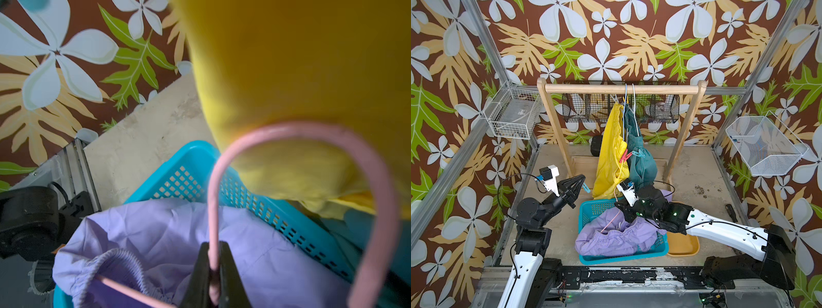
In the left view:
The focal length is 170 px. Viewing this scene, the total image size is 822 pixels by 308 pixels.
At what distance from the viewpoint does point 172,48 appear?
0.563 m

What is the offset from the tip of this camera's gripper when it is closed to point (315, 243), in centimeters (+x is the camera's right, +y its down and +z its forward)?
(11.0, 3.7, 8.0)

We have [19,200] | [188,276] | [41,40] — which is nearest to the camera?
[188,276]

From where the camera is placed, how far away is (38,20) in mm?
374

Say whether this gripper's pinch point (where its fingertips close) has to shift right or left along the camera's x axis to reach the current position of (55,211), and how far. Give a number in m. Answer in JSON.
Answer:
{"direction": "left", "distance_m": 0.238}

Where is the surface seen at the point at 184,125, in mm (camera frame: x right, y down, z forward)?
(-51, -69, 450)

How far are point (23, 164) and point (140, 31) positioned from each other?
1.550ft

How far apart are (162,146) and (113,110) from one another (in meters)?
0.255

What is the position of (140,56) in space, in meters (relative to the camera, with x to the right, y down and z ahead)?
(-0.191, -0.273, 0.524)

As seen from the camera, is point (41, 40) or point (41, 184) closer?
point (41, 40)

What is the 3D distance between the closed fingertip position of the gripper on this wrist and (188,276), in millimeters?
171

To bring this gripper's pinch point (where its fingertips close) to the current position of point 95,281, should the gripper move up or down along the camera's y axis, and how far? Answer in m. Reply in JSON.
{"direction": "down", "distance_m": 0.062}

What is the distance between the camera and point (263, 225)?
0.752 feet

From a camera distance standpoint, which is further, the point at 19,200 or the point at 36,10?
the point at 36,10

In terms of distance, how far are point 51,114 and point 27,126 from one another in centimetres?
5.6

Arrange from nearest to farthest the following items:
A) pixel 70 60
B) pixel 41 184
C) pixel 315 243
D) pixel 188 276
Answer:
pixel 315 243, pixel 188 276, pixel 70 60, pixel 41 184

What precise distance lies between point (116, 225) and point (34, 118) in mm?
421

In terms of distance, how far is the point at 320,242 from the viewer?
0.171 metres

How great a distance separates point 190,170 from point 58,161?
456 mm

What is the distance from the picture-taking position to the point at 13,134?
455 mm

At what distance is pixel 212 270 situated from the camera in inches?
3.01

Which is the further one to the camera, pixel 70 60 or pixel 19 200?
pixel 70 60

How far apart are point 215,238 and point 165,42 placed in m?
0.601

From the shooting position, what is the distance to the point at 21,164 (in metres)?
0.502

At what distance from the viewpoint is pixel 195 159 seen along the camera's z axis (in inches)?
10.90

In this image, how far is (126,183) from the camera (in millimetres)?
409

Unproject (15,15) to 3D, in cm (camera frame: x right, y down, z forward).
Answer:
(-37.1, -25.2, 35.5)
